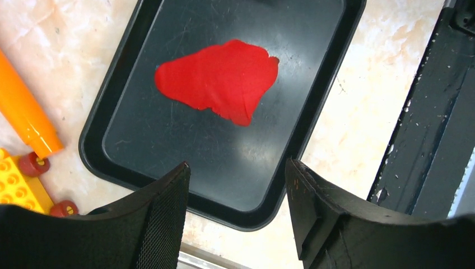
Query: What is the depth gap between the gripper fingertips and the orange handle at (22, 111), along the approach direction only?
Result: 9.8 centimeters
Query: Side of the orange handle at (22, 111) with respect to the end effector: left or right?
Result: left
